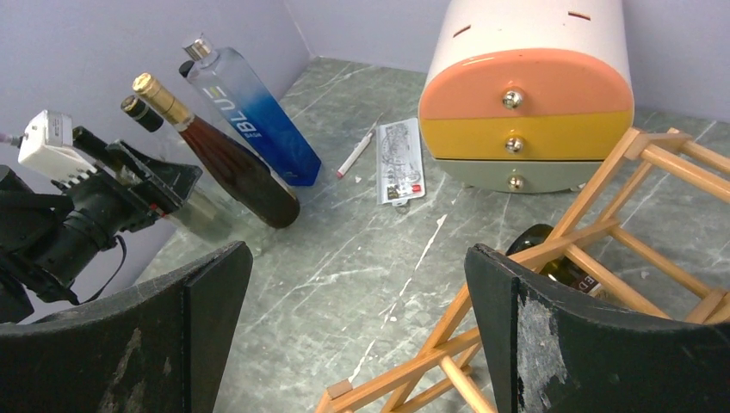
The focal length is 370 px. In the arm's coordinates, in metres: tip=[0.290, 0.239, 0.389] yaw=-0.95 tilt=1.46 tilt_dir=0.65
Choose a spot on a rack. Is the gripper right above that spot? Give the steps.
Rack: at (447, 352)
Going straight down, the gripper lands at: (449, 359)
Gap right in the picture ≈ -0.001 m
Gap up in the picture ≈ 0.006 m
Picture right, in the arm's axes = (cos(yaw), sin(yaw)) = (cos(-0.95), sin(-0.95)) = (0.582, -0.813)
Picture up, in the arm's axes = (-sin(yaw), cos(yaw)) = (0.813, 0.582)
Move = gap right × picture right + gap up × picture up = -0.001 × (0.582, -0.813) + 0.006 × (0.813, 0.582) = (0.004, 0.004) m
Target = tip + move = (0.290, 0.239) + (0.004, 0.004) = (0.294, 0.243) m
Distance to move = √(0.004² + 0.004²) = 0.006 m
Lined up (within 0.02 m)? 0.006 < 0.02, so yes
